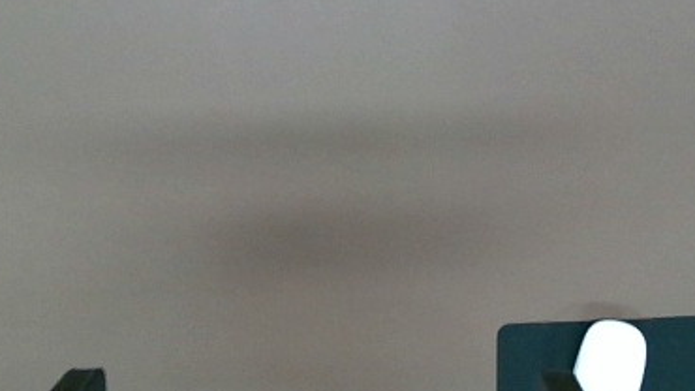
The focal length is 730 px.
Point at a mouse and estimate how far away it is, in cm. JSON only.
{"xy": [611, 361], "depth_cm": 62.3}
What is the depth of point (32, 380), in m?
0.630
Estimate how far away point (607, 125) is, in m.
0.599
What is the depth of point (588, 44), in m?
0.586
